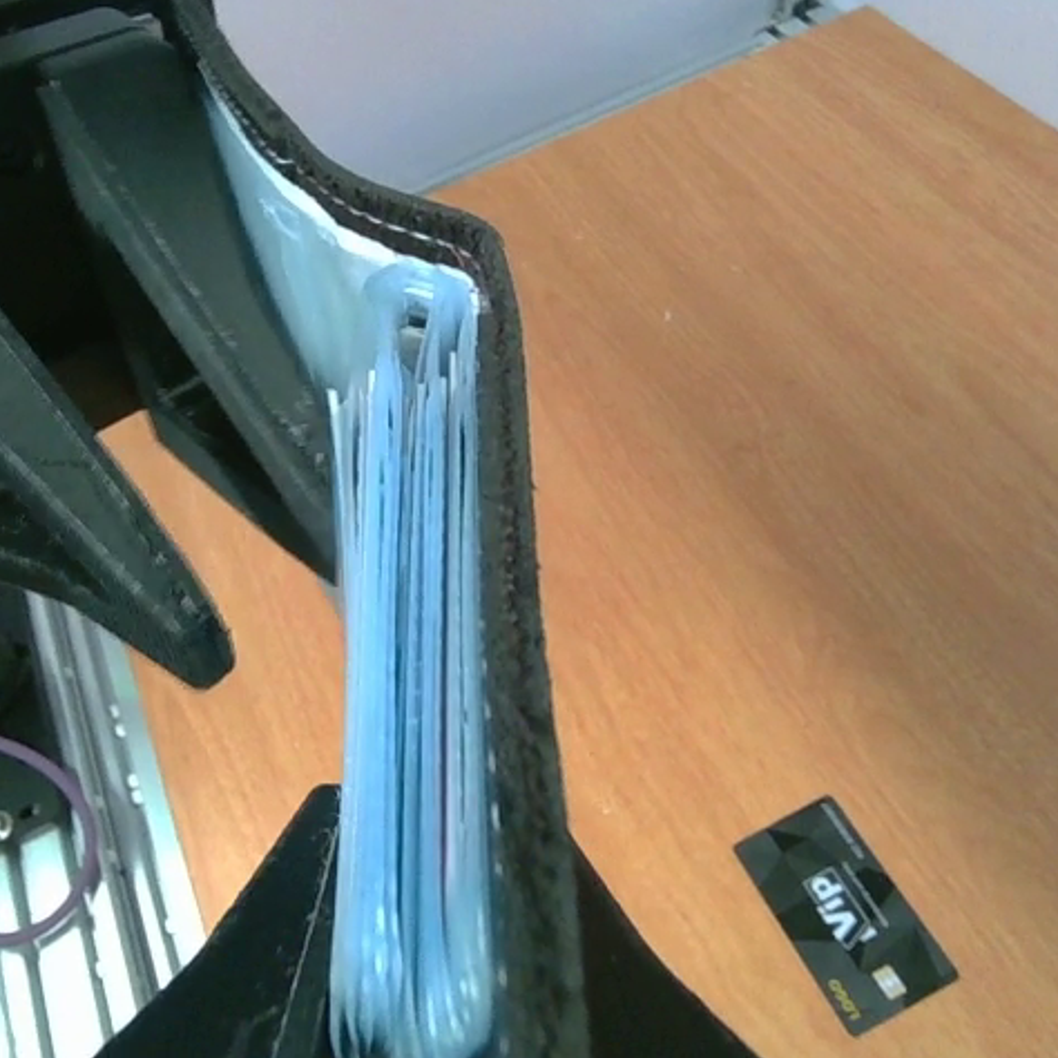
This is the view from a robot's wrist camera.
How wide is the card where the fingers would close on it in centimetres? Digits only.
5.2

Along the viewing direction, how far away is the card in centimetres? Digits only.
37.4

